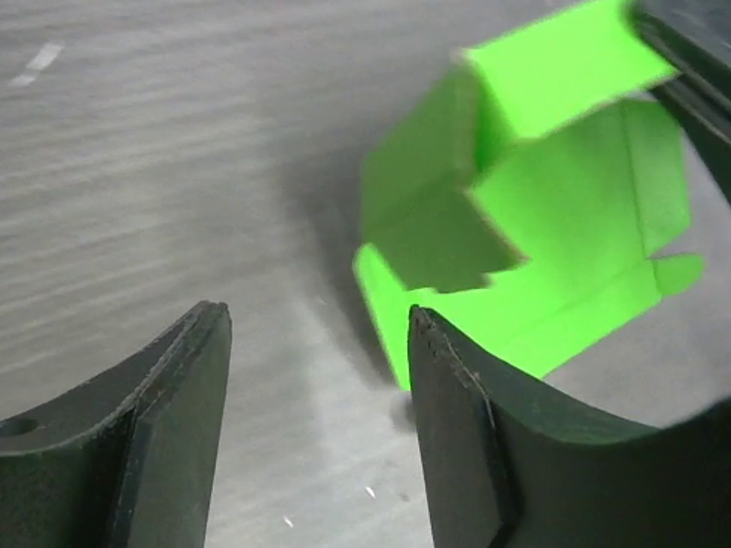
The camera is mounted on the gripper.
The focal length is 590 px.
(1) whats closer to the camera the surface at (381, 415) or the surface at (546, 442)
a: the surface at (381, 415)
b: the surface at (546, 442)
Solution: b
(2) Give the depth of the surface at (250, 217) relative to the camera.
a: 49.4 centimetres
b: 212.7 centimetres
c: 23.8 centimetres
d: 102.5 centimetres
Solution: c
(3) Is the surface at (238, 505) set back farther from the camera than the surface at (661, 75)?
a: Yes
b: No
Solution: a
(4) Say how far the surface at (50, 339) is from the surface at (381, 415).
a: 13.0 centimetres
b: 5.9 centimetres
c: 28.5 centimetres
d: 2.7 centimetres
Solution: a
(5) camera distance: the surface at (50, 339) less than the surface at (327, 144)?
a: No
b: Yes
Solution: b
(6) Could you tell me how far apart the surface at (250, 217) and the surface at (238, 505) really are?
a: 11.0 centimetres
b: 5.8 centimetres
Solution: a
